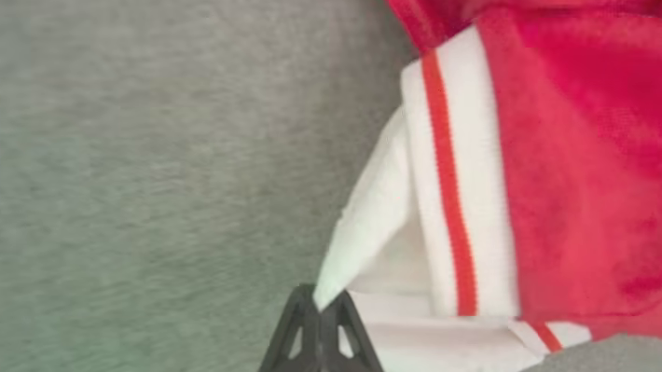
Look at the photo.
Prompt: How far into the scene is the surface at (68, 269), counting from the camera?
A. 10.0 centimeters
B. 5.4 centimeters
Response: A. 10.0 centimeters

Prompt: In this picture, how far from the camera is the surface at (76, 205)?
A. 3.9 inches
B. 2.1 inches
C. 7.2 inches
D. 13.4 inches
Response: A. 3.9 inches

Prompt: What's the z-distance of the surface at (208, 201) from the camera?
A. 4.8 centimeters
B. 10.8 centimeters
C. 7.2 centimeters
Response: B. 10.8 centimeters

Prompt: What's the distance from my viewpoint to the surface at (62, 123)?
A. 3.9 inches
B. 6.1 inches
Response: A. 3.9 inches

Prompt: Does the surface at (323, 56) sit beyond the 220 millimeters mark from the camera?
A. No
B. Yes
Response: A. No

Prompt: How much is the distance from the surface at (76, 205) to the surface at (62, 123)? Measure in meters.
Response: 0.018 meters

